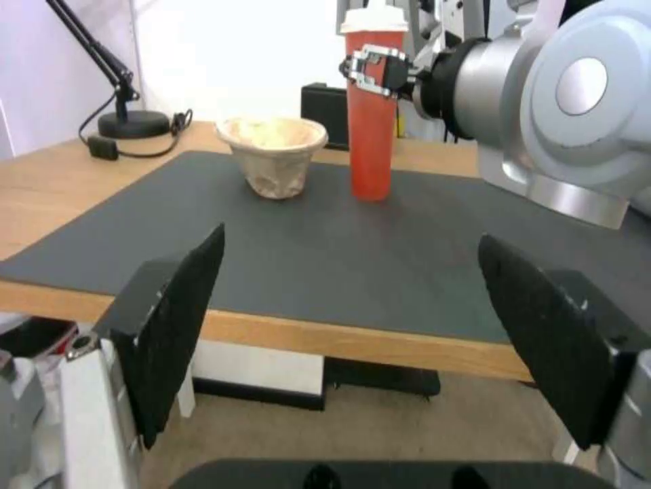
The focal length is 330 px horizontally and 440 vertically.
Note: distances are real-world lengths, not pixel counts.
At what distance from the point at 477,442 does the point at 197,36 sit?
131.8cm

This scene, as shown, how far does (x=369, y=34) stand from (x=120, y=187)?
1.262 ft

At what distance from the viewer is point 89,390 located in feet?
0.224

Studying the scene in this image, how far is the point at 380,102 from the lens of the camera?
1.406 ft

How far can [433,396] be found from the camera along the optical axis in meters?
1.311

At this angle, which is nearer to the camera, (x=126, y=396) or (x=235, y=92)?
(x=126, y=396)

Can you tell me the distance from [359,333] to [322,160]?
0.411 m

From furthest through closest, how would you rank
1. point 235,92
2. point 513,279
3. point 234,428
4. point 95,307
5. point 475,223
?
point 234,428
point 235,92
point 475,223
point 95,307
point 513,279

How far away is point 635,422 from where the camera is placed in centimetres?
7.2

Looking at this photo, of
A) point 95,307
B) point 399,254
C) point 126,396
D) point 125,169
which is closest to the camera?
point 126,396

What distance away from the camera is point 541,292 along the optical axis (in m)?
0.094

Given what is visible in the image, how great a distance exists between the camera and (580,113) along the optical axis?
0.606ft

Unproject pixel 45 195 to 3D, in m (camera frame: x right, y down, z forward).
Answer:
(-0.377, -0.049, 0.442)

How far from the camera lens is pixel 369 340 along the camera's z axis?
0.914 feet

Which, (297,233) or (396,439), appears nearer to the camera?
(297,233)

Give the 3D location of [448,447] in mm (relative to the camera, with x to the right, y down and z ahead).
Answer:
(432, 534, 1151)

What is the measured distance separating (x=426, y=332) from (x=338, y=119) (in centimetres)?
49.0

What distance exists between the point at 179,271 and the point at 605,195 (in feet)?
0.771

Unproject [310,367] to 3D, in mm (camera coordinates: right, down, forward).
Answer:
(-53, 331, 1191)

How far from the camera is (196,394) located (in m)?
1.242

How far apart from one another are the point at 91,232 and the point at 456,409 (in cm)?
128.8

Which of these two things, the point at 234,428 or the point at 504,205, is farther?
the point at 234,428

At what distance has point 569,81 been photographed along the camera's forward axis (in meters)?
0.189
